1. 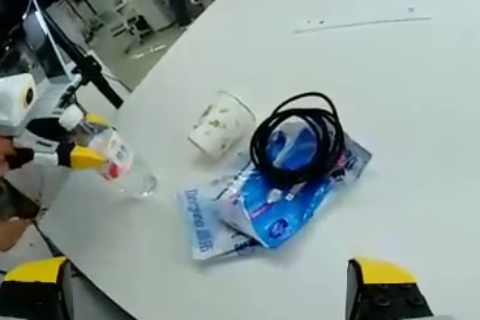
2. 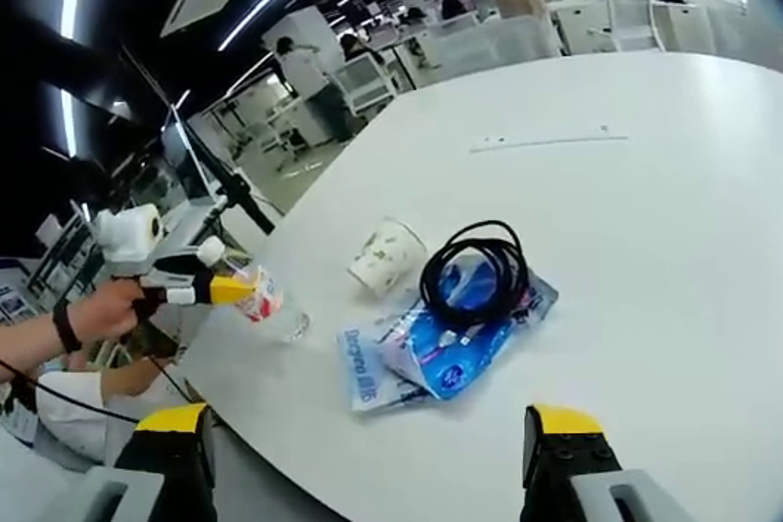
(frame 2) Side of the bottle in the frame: left.
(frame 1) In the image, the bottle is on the left.
